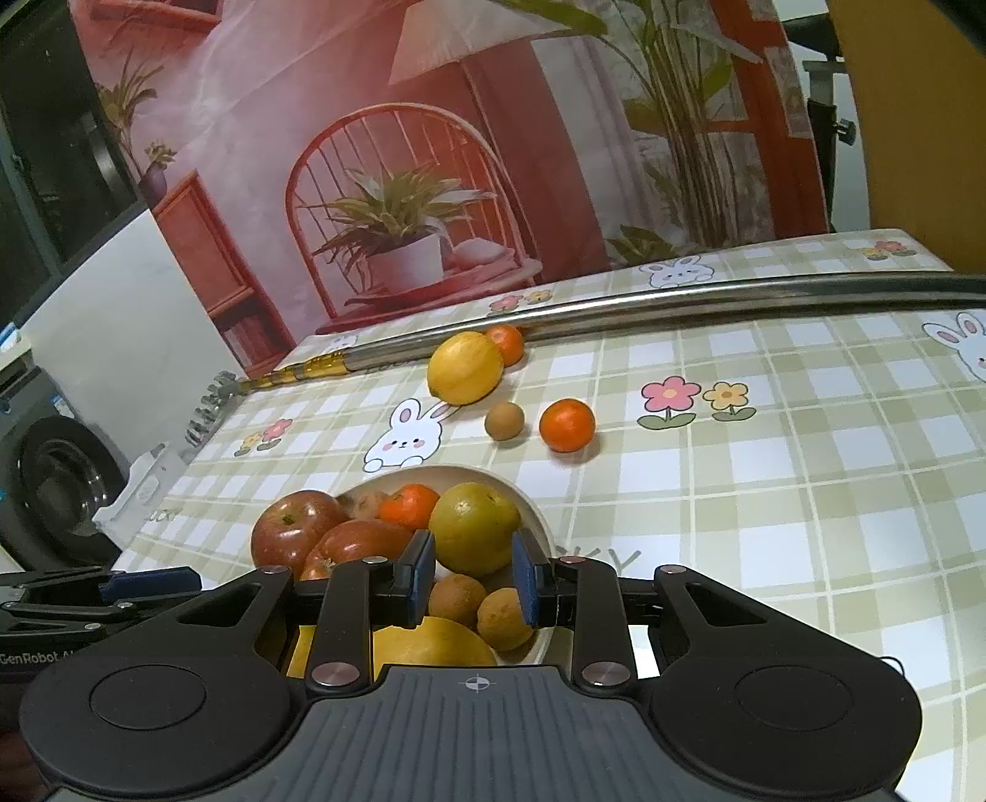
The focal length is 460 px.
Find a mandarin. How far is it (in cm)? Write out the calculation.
Position in the image: (567, 424)
Edges: (542, 440), (592, 412)
Apparent size = √((592 - 542)² + (440 - 412)²) = 57 px
True size ≈ 3.6 cm
Depth = focal length × true size / apparent size = 460 × 3.6 / 57 = 29.1 cm
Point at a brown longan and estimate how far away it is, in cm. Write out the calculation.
Position in the image: (504, 421)
Edges: (484, 421), (525, 421)
Apparent size = 525 - 484 = 41 px
True size ≈ 2.9 cm
Depth = focal length × true size / apparent size = 460 × 2.9 / 41 = 32.5 cm
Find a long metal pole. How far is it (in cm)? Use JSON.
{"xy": [709, 303], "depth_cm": 33.1}
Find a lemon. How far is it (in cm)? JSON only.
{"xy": [466, 367], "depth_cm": 35.5}
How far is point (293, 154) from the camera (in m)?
0.662
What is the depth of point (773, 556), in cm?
17.9
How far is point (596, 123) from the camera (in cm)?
54.9
